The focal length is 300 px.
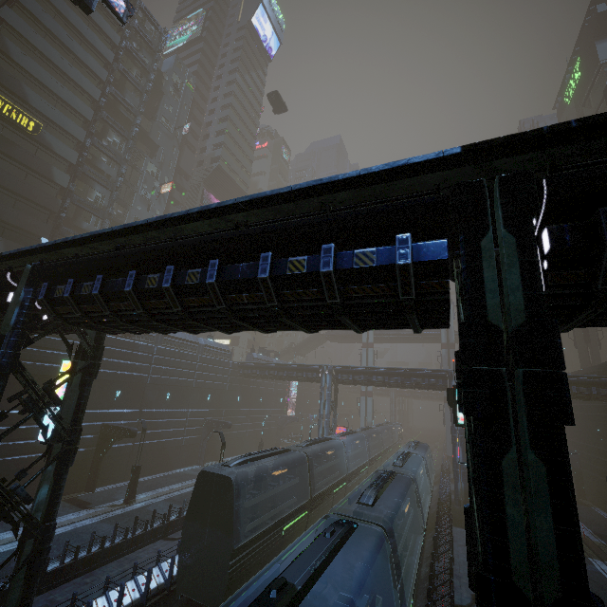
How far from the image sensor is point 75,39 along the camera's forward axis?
33781mm

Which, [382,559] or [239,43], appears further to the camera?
[239,43]

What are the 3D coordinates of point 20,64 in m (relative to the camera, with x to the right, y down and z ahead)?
(-26.91, -22.76, 28.84)

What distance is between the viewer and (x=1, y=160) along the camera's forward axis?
90.3 feet

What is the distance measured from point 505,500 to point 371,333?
56526 millimetres

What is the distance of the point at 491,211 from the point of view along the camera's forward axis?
5.74 metres

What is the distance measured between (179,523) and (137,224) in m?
19.4

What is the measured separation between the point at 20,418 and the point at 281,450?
17.5 meters

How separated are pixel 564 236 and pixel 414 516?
17.0m

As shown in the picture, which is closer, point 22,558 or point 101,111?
point 22,558

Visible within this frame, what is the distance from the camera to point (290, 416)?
4972cm

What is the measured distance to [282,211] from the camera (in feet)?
20.7

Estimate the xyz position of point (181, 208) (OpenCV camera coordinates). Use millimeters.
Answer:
(-21170, -16557, 52719)

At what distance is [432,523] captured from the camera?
81.0 ft

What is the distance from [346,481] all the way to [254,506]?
39.5 ft

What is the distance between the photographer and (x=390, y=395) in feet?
260

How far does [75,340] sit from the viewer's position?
77.2 feet

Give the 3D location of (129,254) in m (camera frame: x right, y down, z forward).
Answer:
(-4.52, -1.27, 7.88)

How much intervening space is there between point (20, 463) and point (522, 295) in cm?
2886

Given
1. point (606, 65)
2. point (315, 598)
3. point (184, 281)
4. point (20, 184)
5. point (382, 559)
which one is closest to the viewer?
point (184, 281)

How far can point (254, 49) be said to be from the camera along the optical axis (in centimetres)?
6481

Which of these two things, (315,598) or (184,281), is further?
(315,598)

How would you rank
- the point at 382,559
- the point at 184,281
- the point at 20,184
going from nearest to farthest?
1. the point at 184,281
2. the point at 382,559
3. the point at 20,184
